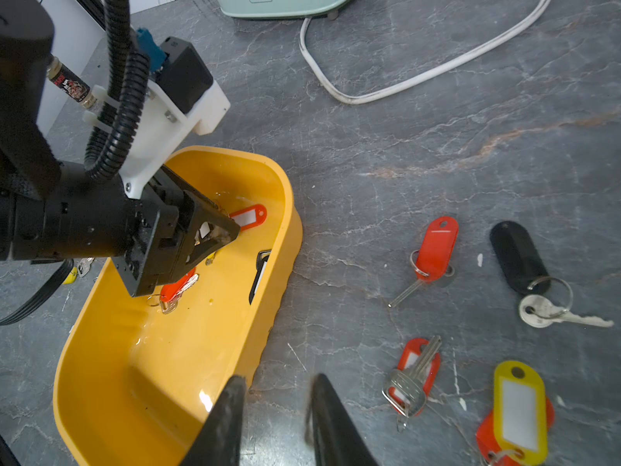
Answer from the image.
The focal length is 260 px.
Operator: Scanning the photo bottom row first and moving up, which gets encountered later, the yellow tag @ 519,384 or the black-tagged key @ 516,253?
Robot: the black-tagged key
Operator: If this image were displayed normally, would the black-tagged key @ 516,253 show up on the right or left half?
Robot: right
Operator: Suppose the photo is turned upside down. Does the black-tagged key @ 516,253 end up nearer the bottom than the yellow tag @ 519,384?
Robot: yes
